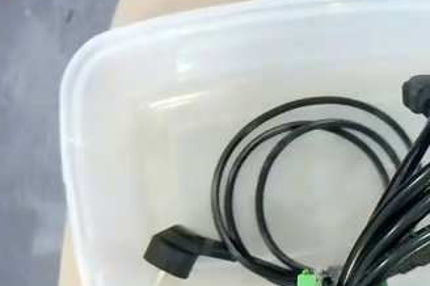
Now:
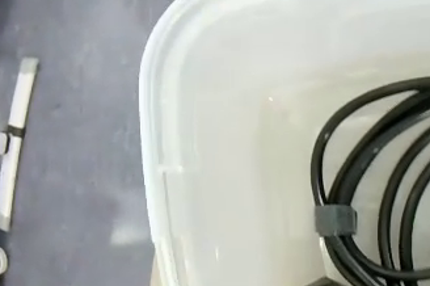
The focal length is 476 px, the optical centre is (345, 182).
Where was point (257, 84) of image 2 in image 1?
[135, 99]
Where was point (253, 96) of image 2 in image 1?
[133, 107]
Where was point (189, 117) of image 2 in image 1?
[90, 116]
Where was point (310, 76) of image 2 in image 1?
[169, 94]
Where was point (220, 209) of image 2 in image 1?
[109, 174]
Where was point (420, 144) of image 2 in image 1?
[237, 136]
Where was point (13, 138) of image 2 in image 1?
out of view
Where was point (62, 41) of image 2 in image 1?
out of view
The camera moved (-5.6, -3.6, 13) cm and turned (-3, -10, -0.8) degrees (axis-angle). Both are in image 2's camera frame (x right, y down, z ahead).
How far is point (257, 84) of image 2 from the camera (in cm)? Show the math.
In image 1: (135, 99)
Lens distortion: too large to triangulate
Depth ≈ 23.0 cm
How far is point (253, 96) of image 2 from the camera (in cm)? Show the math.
In image 1: (133, 107)
Lens distortion: too large to triangulate
Depth ≈ 23.6 cm
